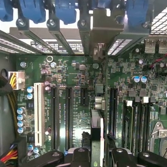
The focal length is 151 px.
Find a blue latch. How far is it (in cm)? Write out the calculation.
Position in the image: (64, 10)
Edge pixels: (55, 11), (76, 11)
Size in the image = 76 - 55 = 21 px
Real size: about 1.2 cm
Depth = focal length * real size / size in the image = 151 * 1.2 / 21 = 8.6 cm
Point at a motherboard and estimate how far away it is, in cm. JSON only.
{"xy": [75, 74], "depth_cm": 21.0}
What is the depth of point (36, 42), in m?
0.139
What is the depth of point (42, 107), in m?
0.207
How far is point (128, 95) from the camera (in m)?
0.212
